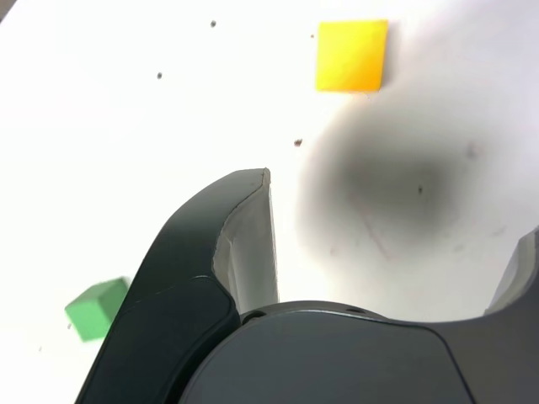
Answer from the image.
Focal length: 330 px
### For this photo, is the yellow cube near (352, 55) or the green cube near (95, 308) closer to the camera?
The yellow cube

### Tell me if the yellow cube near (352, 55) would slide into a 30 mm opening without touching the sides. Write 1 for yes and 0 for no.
0

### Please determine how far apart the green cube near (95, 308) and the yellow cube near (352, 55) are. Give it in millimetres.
293 mm

